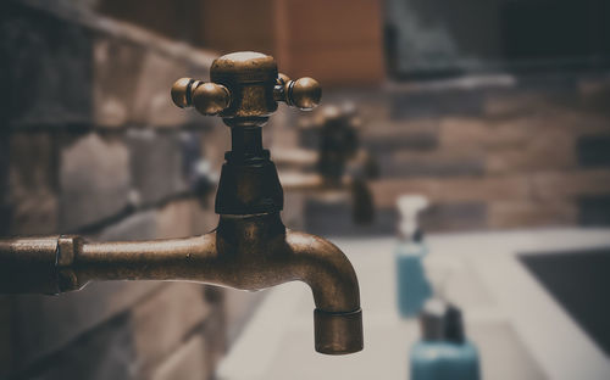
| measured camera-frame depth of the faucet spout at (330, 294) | 42 cm |
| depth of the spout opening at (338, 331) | 42 cm |
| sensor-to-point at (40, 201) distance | 46 cm |
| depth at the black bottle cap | 63 cm |
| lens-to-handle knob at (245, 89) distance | 40 cm |
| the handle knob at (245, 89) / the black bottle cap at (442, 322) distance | 29 cm |
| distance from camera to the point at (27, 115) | 45 cm |
